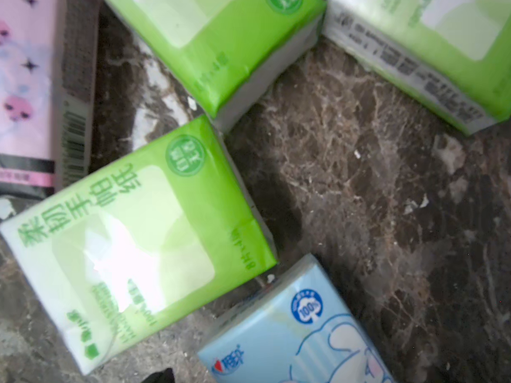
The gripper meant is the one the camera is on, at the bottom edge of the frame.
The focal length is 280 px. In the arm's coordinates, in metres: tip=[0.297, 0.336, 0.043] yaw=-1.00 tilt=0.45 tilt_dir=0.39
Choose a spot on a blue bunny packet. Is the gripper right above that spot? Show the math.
Blue bunny packet: at (316, 355)
Going straight down, the gripper lands at: (297, 379)
Gap right in the picture ≈ 0.006 m
Gap up in the picture ≈ 0.008 m
Picture right, in the arm's axes = (cos(yaw), sin(yaw)) = (cos(-1.00), sin(-1.00)) = (0.540, -0.841)
Picture up, in the arm's axes = (-sin(yaw), cos(yaw)) = (0.841, 0.540)
Move = gap right × picture right + gap up × picture up = 0.006 × (0.540, -0.841) + 0.008 × (0.841, 0.540) = (0.010, -0.001) m
Goal = tip + move = (0.297, 0.336) + (0.010, -0.001) = (0.307, 0.335) m
Distance to move = √(0.010² + (-0.001)²) = 0.010 m
Lined up (within 0.02 m)? 0.010 < 0.02, so yes
